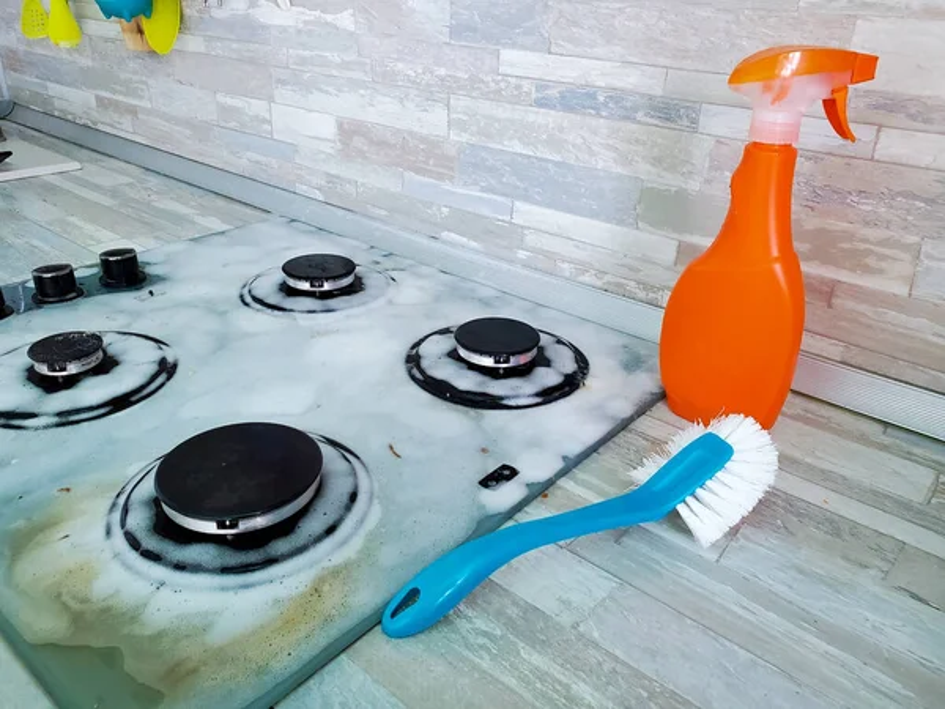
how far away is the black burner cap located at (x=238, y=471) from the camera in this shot about 66.4 centimeters
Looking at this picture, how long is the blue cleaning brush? about 25.8 centimeters
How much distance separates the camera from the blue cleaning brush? about 69.1 centimeters
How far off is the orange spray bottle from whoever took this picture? about 74.5 centimeters
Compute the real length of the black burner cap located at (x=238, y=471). about 10.0 centimeters
